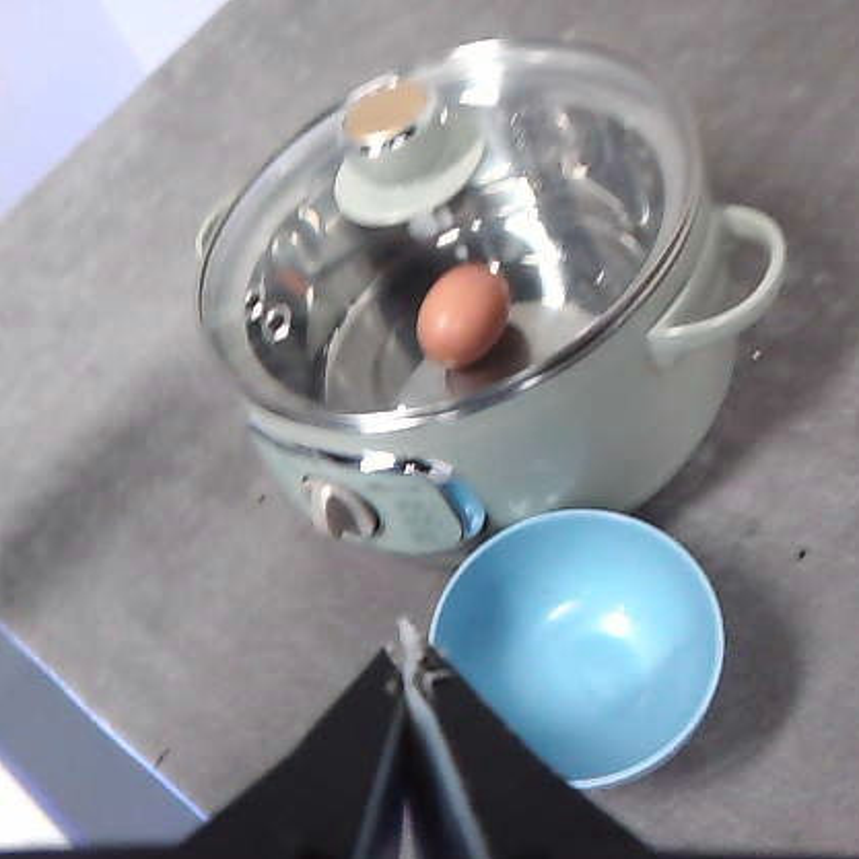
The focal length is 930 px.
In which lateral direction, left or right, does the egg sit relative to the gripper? Right, as far as I can tell.
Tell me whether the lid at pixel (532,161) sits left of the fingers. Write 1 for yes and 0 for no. 0
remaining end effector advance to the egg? Around 340 mm forward.
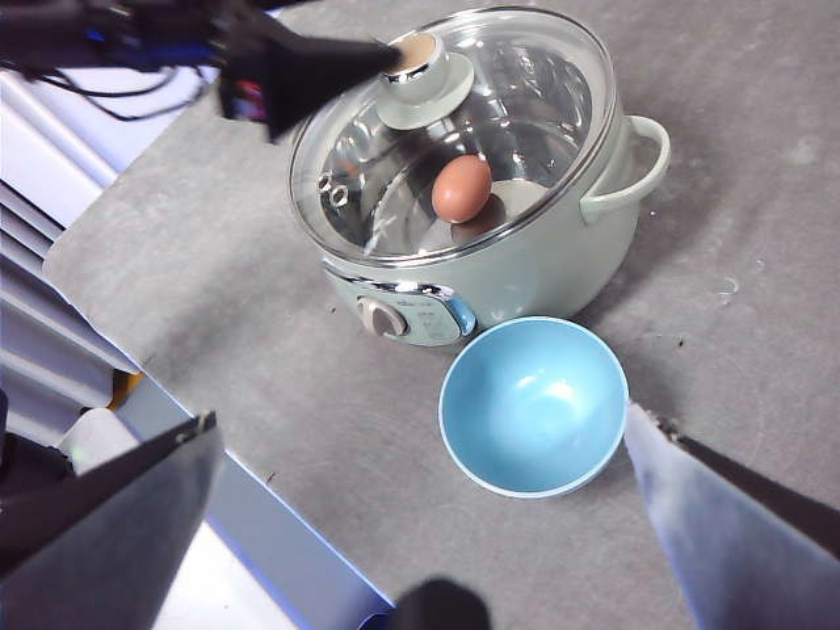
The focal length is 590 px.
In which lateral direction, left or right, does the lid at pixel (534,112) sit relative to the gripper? Right, as far as I can tell.
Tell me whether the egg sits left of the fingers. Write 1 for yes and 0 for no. 0
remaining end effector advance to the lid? Around 360 mm forward.
